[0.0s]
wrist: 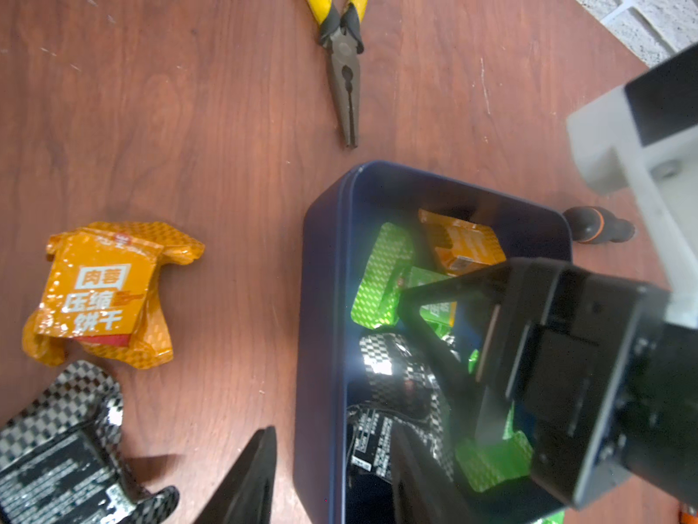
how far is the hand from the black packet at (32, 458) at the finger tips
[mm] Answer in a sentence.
The distance from the fingertips to the black packet at (32, 458) is 125 mm.
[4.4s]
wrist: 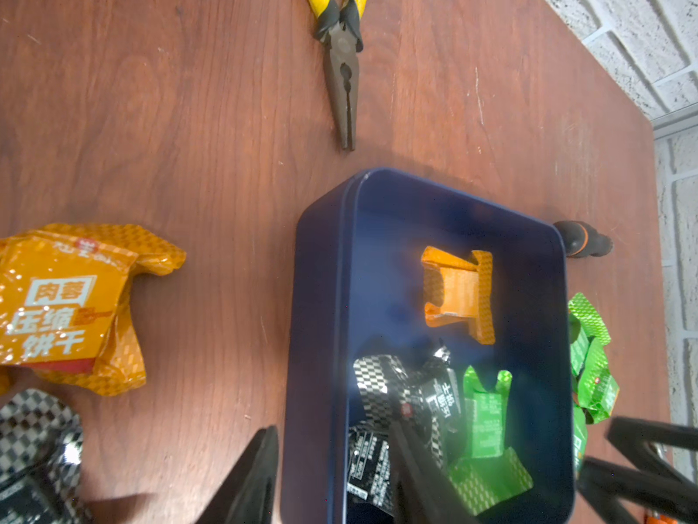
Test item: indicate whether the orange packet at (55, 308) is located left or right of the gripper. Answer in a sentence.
To bring the tool in line with the orange packet at (55, 308), nudge it left.
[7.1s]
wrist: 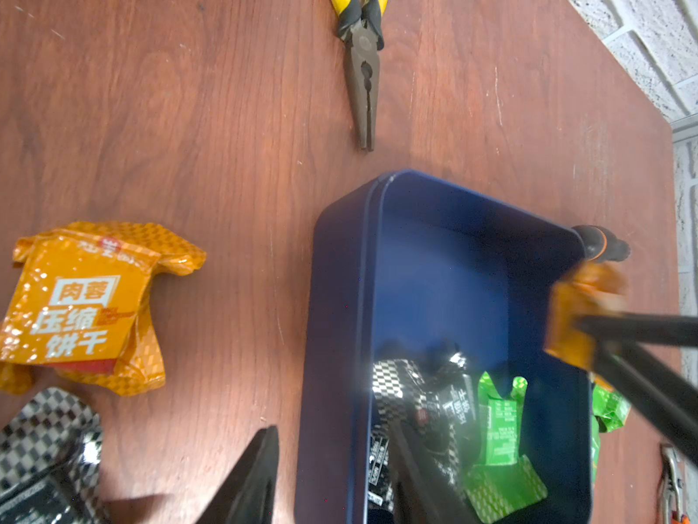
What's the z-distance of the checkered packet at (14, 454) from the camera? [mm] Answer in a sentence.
The depth at the checkered packet at (14, 454) is 96 mm.
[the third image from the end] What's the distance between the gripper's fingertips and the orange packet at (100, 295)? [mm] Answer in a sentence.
Measured at the fingertips, my distance to the orange packet at (100, 295) is 109 mm.
